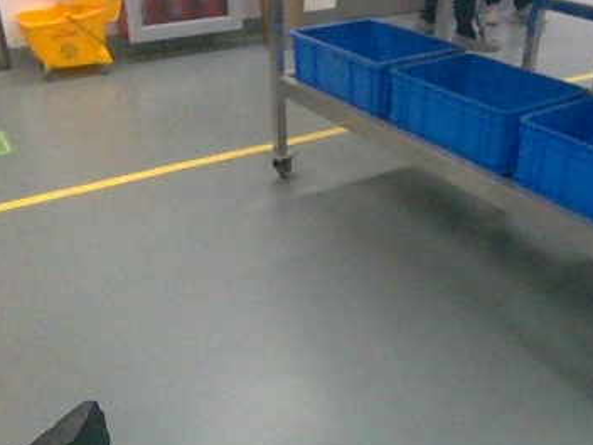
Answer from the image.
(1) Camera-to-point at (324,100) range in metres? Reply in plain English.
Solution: About 2.15m from the camera.
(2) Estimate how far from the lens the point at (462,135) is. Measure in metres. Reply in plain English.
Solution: 1.70m from the camera.
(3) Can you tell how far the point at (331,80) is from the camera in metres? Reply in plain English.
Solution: Depth: 2.14m.
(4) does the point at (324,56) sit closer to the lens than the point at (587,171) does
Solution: no
